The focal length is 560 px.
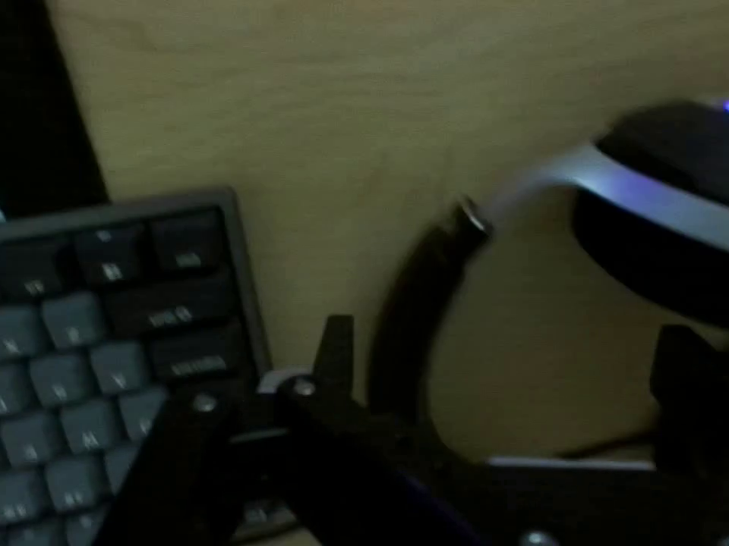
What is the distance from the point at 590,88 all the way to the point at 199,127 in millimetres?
146

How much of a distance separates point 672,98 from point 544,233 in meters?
0.072

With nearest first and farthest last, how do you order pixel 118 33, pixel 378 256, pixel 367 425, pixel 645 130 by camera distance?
pixel 367 425 < pixel 645 130 < pixel 118 33 < pixel 378 256

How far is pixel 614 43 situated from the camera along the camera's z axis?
0.204m

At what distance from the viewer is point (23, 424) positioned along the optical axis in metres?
0.200

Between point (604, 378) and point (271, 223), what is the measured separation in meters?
0.167

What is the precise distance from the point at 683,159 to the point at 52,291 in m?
0.199

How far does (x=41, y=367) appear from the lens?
197 millimetres

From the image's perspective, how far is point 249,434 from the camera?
0.355 feet

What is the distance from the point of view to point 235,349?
0.661 feet

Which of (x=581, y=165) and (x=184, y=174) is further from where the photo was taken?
(x=184, y=174)

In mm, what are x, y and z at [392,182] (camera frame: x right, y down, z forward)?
(11, -35, 212)

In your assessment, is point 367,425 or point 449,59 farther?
point 449,59

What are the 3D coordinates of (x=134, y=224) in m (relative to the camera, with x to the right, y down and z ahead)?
(-0.076, -0.016, 0.192)

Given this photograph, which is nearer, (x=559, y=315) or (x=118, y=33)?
(x=118, y=33)

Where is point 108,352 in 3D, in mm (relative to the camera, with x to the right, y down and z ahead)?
(-87, 27, 197)

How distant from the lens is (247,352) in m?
0.207

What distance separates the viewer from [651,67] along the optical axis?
0.684ft

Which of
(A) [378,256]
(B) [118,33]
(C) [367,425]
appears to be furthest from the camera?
(A) [378,256]

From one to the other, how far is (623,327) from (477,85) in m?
0.128

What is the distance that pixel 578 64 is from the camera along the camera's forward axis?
8.07 inches

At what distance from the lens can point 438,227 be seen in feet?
0.696

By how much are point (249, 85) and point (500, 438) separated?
0.185 m
